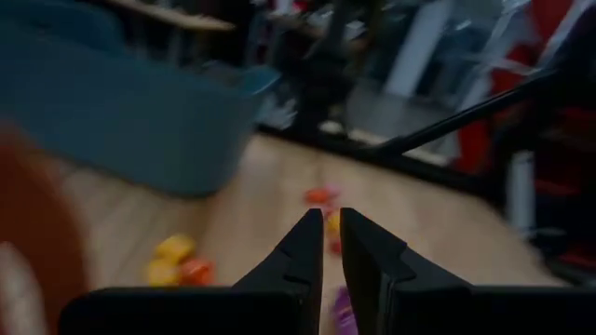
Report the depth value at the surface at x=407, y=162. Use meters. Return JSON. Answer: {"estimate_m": 0.554}
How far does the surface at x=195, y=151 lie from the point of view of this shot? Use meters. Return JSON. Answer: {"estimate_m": 0.270}
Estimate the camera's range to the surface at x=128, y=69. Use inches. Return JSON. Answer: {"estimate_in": 8.9}
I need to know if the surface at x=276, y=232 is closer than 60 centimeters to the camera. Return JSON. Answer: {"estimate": true}
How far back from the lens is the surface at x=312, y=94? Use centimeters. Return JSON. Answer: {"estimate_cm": 48.3}
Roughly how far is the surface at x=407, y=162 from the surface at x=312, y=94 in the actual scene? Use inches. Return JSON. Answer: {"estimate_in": 8.6}
